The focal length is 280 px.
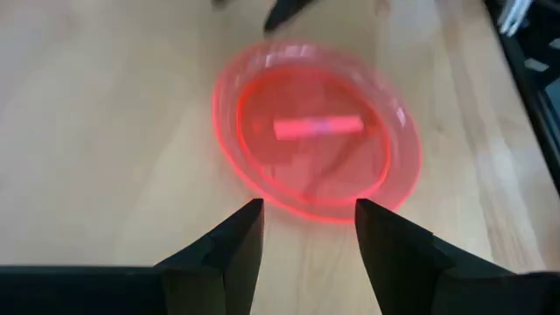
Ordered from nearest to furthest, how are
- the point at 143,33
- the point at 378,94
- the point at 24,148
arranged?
the point at 24,148 → the point at 143,33 → the point at 378,94

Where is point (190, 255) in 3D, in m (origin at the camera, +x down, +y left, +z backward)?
(0.021, 0.020, -0.062)

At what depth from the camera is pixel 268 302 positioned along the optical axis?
0.477ft

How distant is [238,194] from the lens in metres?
0.171

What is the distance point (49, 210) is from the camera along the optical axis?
14.0cm

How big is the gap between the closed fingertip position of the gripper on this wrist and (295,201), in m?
0.070

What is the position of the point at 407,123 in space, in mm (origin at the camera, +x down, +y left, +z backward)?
(-32, -109, -247)

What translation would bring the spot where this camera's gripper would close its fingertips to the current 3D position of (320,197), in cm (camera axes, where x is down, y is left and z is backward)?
(0.5, -1.5, -7.6)

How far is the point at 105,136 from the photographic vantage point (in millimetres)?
167

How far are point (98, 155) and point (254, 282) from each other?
128mm

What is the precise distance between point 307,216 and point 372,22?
0.253 meters

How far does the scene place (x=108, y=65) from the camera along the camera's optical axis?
0.633 ft

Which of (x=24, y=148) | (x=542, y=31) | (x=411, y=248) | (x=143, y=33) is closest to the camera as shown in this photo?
(x=411, y=248)

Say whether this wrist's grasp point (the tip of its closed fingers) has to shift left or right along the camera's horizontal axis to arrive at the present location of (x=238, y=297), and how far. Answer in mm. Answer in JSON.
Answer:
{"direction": "left", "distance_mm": 21}

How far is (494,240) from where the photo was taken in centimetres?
20.7

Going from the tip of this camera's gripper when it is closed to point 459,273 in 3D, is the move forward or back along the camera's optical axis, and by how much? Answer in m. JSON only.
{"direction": "back", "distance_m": 0.054}

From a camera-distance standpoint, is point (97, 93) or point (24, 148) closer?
point (24, 148)

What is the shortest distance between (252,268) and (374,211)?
0.140 feet

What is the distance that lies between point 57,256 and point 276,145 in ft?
0.434

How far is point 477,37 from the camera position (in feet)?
1.228

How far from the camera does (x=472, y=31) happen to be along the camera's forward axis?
0.380m

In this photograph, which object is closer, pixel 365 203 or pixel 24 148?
pixel 365 203

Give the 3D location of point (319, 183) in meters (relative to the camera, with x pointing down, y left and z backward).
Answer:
(0.015, -0.025, -0.191)

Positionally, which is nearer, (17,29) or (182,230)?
(182,230)

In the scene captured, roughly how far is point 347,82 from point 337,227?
13.5cm

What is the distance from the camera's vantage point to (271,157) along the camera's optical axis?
19.1 centimetres

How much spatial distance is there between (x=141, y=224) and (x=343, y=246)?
115 mm
